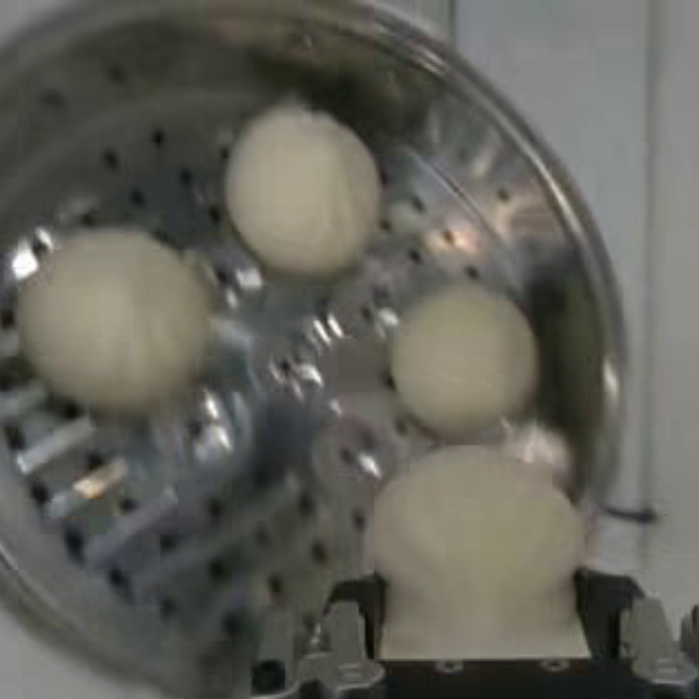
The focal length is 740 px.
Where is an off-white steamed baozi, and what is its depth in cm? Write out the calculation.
Pixel: (116, 299)
Endpoints: (49, 256), (181, 388)
Size in the image = √((181 − 49)² + (388 − 256)²) = 187 px
Real size ≈ 7.2 cm
Distance = focal length × real size ÷ size in the image = 740 × 7.2 ÷ 187 = 28.5 cm
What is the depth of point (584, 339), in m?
0.353
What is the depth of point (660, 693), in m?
0.150
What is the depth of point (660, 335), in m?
0.607
